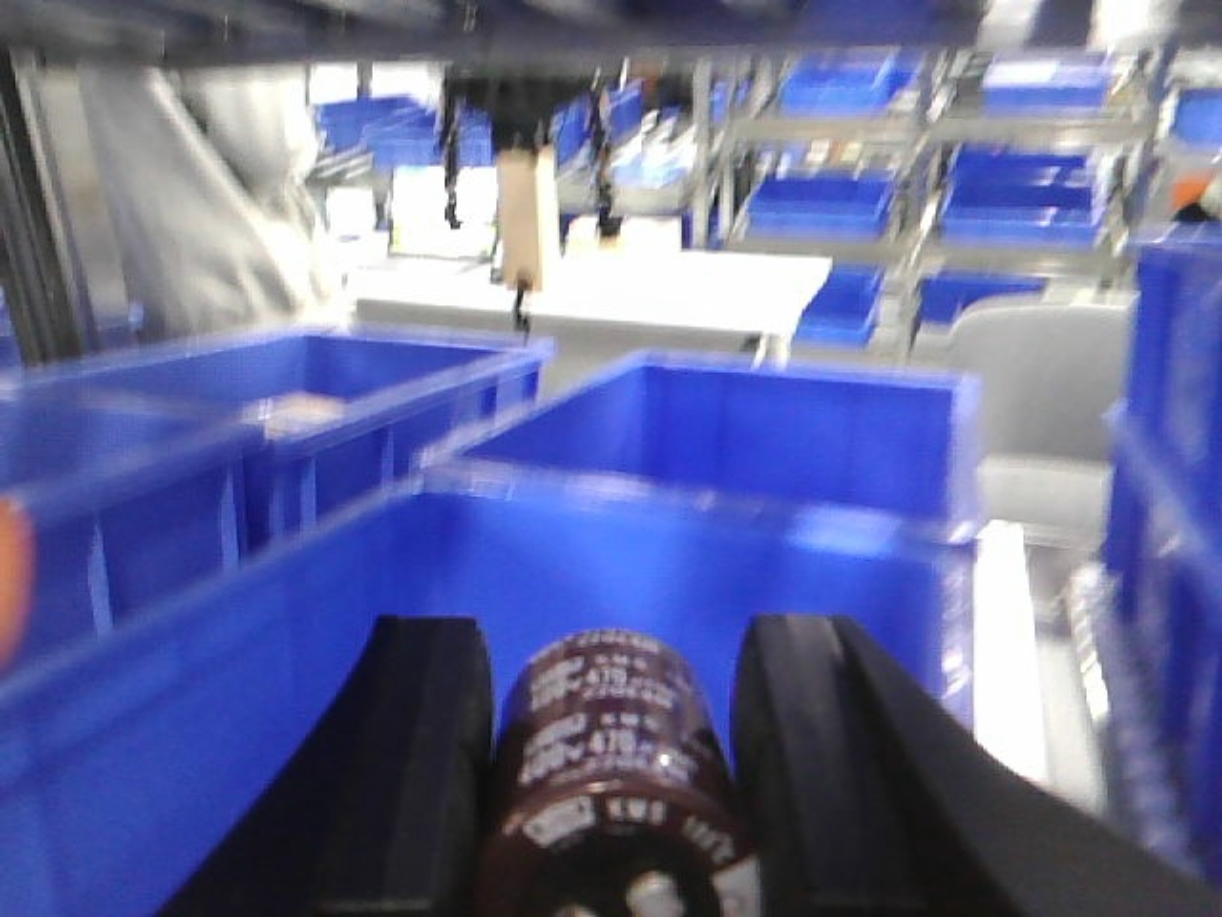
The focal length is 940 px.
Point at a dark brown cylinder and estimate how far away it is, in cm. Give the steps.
Pixel: (613, 793)
Endpoints: (493, 772), (728, 772)
Size in the image = 728 − 493 = 235 px
Actual size ≈ 2.7 cm
Depth = focal length × actual size / size in the image = 940 × 2.7 / 235 = 10.8 cm
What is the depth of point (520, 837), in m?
0.10
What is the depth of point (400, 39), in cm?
90.4
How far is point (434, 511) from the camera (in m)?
0.56
